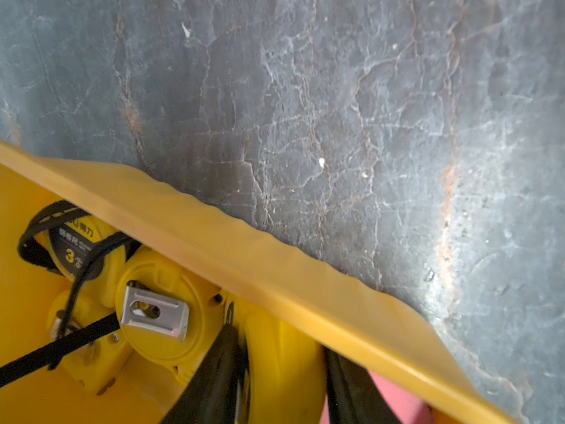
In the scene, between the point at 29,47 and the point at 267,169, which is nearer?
the point at 267,169

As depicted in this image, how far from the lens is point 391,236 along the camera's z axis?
0.372ft

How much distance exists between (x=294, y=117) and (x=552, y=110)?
0.101 metres

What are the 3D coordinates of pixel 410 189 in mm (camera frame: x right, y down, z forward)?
(58, -10, 108)

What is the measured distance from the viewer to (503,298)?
10.8 centimetres

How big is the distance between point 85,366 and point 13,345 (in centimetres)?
3.7

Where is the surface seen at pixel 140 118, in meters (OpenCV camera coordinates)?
(-0.081, -0.050, 0.132)

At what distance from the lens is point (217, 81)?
11.9 cm

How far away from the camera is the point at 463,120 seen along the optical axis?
0.323ft

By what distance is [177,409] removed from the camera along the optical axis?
59 millimetres

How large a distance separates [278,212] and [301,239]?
18 mm

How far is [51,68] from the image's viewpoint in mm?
141

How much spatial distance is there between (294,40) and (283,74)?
0.014 meters

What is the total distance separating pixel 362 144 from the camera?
10.9 centimetres

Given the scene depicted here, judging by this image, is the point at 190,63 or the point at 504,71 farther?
the point at 190,63

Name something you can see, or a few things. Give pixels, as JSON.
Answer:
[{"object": "storage box", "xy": [267, 249]}, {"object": "clip-backed tape", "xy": [164, 315]}, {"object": "tape measure", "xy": [285, 385]}]

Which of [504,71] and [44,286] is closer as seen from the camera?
[504,71]

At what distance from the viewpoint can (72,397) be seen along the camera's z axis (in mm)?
148
